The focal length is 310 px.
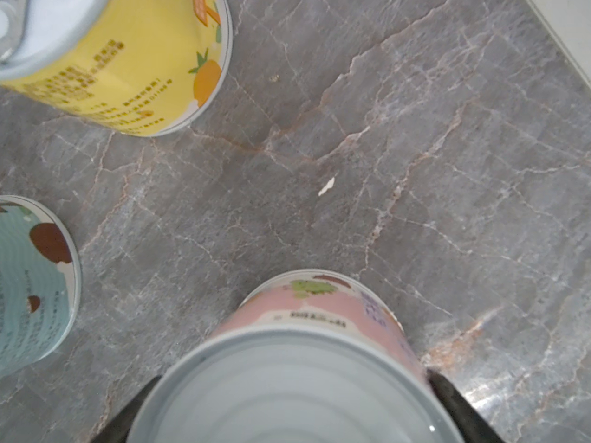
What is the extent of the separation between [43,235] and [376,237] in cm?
13.8

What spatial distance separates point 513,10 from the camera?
11.2cm

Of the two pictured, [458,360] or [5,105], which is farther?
[5,105]

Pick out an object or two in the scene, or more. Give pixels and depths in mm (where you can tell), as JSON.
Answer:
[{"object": "yellow can", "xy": [108, 46], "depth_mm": 81}, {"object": "pink can", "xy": [321, 316]}]

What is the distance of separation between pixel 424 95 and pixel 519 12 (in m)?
0.042

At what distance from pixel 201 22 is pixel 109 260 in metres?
0.101

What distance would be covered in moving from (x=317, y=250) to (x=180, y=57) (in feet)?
0.263

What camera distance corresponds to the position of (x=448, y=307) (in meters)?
0.118

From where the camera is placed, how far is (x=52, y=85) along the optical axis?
0.085 metres

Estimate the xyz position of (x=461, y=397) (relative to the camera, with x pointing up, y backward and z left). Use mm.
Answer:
(-42, -81, -43)

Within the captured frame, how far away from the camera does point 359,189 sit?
12.2 cm

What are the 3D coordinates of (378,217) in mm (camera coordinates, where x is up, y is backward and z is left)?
(2, -121, -32)

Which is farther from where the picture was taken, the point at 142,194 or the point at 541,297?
the point at 142,194

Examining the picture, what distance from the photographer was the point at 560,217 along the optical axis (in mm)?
111

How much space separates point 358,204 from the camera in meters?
0.123

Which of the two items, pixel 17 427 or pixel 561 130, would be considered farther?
pixel 17 427

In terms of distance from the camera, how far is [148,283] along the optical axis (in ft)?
0.455

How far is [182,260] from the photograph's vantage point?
0.445 ft
